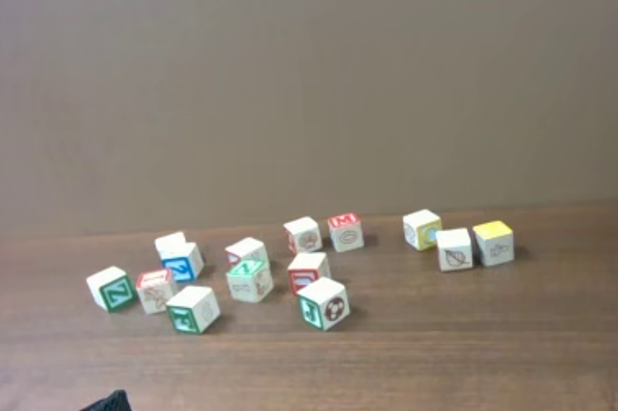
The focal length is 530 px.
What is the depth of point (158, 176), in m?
0.670
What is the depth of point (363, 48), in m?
0.566
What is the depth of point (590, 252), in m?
0.505
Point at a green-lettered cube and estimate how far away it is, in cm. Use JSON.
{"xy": [110, 287], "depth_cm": 52.1}
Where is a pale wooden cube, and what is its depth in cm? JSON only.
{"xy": [322, 297], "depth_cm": 44.3}
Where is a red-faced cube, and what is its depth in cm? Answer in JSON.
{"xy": [307, 267], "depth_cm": 48.9}
